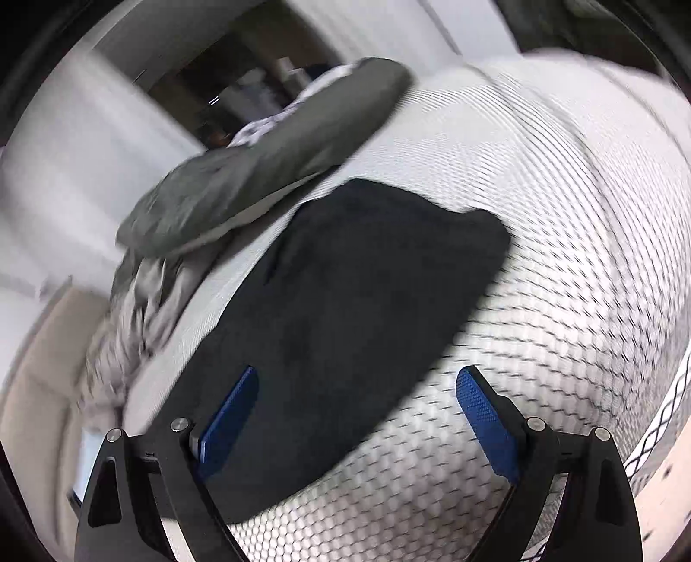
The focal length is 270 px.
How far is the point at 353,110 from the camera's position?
46.7 centimetres

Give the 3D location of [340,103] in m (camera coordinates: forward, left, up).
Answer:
(0.470, 0.028, 0.424)

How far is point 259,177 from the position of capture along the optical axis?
1.523 feet

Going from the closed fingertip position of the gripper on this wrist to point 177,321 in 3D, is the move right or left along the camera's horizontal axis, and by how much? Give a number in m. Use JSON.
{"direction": "left", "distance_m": 0.538}

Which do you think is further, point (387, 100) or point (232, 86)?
point (232, 86)

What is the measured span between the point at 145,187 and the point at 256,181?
1.63 metres

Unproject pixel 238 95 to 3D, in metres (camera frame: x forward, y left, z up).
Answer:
(2.778, 1.687, 2.928)

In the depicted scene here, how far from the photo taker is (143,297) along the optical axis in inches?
25.17

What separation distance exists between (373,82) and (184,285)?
0.76m

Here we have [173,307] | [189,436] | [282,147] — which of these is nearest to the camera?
[189,436]

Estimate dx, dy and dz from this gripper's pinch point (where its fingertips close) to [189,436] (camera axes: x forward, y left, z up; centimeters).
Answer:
(-6.8, 5.2, -0.8)

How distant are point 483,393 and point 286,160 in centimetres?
50.9

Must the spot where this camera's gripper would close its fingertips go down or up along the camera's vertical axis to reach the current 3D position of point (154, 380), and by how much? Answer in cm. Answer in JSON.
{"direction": "down", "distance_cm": 21.1}

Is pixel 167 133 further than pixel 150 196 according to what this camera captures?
Yes

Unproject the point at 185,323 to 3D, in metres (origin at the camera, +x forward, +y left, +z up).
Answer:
(0.596, 0.446, -0.077)

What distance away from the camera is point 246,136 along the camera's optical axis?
109.1 cm

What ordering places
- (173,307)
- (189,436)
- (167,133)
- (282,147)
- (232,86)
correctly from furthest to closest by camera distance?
(232,86), (167,133), (173,307), (282,147), (189,436)

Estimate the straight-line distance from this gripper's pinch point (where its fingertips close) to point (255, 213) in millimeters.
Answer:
495

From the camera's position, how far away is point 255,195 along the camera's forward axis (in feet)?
1.60

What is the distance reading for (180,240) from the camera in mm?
544

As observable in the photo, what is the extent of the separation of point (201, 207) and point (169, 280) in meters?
0.31

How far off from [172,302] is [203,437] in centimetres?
77.2

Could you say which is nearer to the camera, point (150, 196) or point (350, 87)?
point (350, 87)

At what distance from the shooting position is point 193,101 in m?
2.57

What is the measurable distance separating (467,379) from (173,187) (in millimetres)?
967

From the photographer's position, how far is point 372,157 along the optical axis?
0.42m

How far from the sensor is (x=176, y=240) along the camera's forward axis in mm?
546
